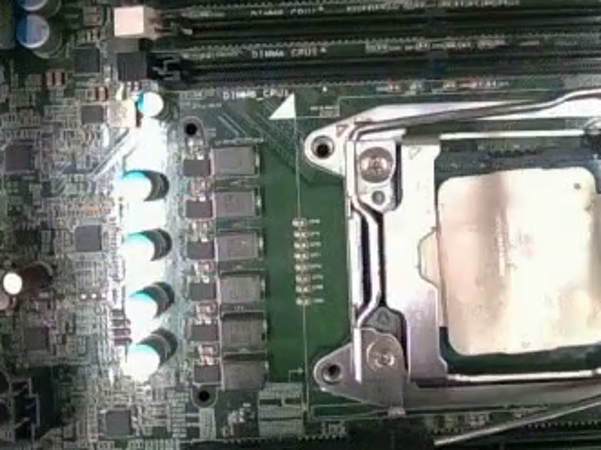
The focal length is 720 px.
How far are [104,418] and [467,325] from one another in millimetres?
94

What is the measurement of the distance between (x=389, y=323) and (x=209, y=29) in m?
0.09

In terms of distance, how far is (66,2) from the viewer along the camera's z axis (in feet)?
0.59

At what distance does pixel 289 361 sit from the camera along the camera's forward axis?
184 millimetres

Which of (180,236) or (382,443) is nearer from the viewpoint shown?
(382,443)

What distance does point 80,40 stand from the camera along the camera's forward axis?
18.1cm

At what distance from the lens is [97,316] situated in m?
0.18

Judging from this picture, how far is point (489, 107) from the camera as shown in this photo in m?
0.18

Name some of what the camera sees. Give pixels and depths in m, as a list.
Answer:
- motherboard (313, 231): 0.181 m

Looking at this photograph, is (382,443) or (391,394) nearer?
(382,443)

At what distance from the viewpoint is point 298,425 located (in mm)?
185

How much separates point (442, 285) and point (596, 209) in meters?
0.04

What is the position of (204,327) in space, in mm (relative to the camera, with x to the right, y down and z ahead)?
(-24, 25, 183)

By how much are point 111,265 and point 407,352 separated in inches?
3.02

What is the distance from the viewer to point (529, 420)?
0.591 feet

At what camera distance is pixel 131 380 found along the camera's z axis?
0.19 metres

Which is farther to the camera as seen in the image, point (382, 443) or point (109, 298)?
point (109, 298)

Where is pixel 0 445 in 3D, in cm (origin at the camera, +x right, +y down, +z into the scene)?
(-7.5, 5.5, 18.8)
